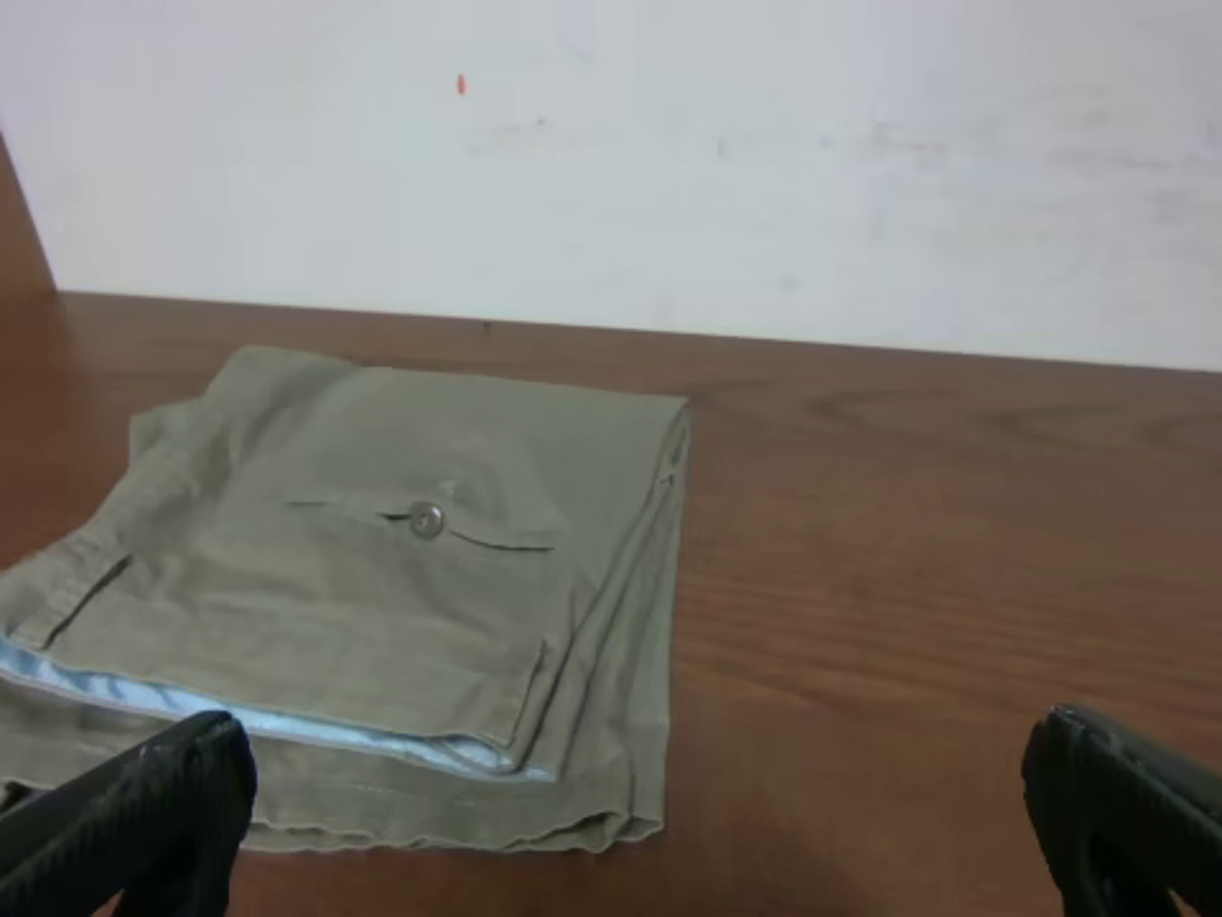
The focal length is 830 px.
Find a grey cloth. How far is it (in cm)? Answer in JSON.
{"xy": [367, 564], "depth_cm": 33.6}
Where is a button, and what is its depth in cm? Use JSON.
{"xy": [423, 513], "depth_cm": 37.0}
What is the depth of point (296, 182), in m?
0.577
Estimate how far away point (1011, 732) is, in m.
0.309
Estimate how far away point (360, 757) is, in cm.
27.7
